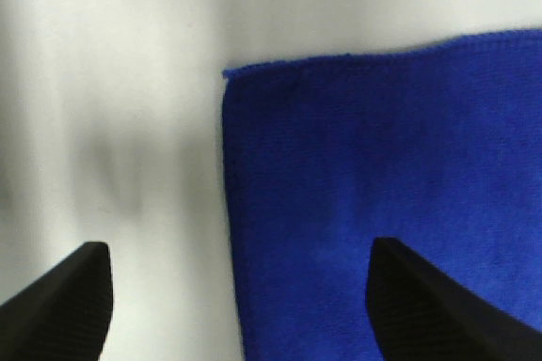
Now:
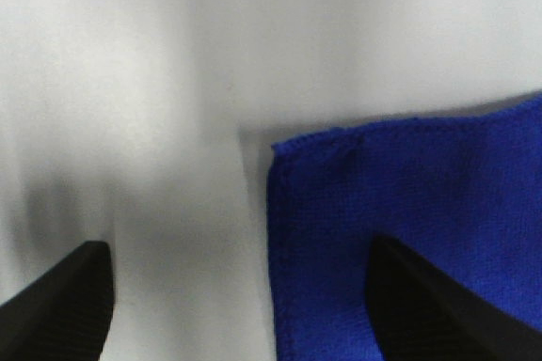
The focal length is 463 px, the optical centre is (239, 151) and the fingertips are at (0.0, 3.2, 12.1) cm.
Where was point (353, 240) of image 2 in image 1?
[297, 162]
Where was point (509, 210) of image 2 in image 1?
[433, 139]
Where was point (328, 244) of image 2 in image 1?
[276, 165]
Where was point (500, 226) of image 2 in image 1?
[424, 153]
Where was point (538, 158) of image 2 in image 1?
[458, 93]
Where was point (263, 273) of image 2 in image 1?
[220, 189]
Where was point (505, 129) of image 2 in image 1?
[427, 65]
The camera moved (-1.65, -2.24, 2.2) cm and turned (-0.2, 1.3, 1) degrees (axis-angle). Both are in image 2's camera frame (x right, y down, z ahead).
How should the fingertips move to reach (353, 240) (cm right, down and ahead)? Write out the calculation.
Same point in image 1: (297, 162)
Lens distortion: small
Without the rotation = (297, 162) rotated by (0.2, -1.3, -1) degrees = (287, 159)
Parallax in y = 159 - 240 = -81 px
Pixels from centre = 159 - 151 = 8 px
Depth = (focal length * move down - pixels from centre * move ahead) / parallax = (463 * (-2.24) - 8 * 2.2) / (-81) = (-1037.12 - 17.6) / (-81) = -1054.72 / (-81) = 13.0 cm
Right of the camera = (x - centre x) * depth / focal length = (353 - 239) * 13.0 / 463 = 3.2 cm
Down from the camera = (y - centre y) * depth / focal length = (240 - 151) * 13.0 / 463 = 2.5 cm
From the fingertips = (right, down, depth) - fingertips = (3.2, 2.5, 13.0) - (0.0, 3.2, 12.1) = (3.2, -0.7, 0.9) cm
Would the fingertips close on that exact spot? maybe
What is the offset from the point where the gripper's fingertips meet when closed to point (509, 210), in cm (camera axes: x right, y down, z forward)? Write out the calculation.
Same point in image 1: (433, 139)
Lens distortion: small
Without the rotation = (433, 139) rotated by (0.2, -1.3, -1) degrees = (421, 134)
Parallax in x = 421 - 509 = -88 px
Pixels from centre = 421 - 239 = 182 px
Depth = (focal length * move right - pixels from centre * move ahead) / parallax = (463 * (-1.65) - 182 * 2.2) / (-88) = (-763.95 - 400.4) / (-88) = -1164.35 / (-88) = 13.2 cm
Right of the camera = (x - centre x) * depth / focal length = (509 - 239) * 13.2 / 463 = 7.7 cm
Down from the camera = (y - centre y) * depth / focal length = (210 - 151) * 13.2 / 463 = 1.7 cm
From the fingertips = (right, down, depth) - fingertips = (7.7, 1.7, 13.2) - (0.0, 3.2, 12.1) = (7.7, -1.5, 1.1) cm
Would the fingertips close on that exact spot? no
